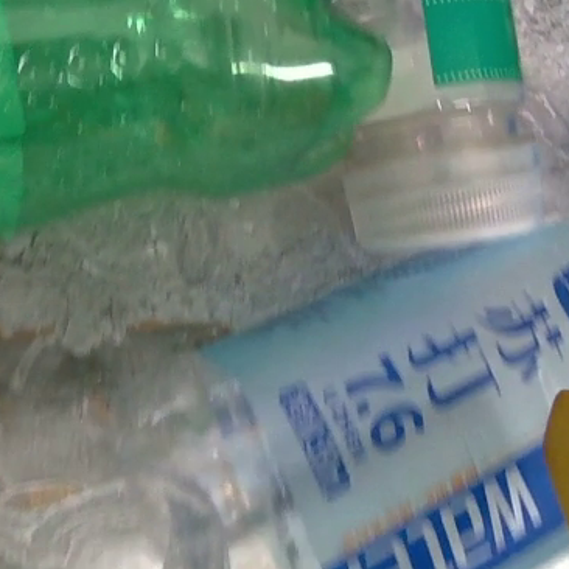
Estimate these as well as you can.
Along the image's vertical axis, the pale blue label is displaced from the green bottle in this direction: down.
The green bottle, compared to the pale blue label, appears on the left side in the image.
